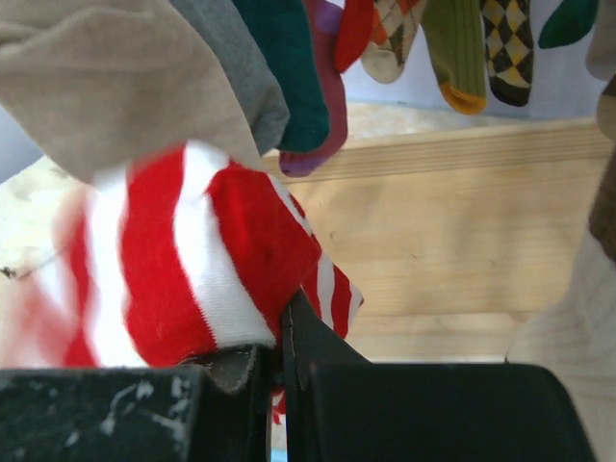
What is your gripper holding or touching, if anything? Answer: Red-and-white striped fabric
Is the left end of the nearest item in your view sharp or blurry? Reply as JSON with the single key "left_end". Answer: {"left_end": "blurry"}
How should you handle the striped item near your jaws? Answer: Keep a gentle but firm grip on the soft fabric and move slowly so it doesn't snag on the things hanging nearby.
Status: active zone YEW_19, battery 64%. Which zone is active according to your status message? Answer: The active zone is YEW_19.
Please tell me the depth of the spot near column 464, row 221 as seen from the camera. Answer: 44.4 centimetres
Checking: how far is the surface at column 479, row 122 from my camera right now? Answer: 53.9 centimetres
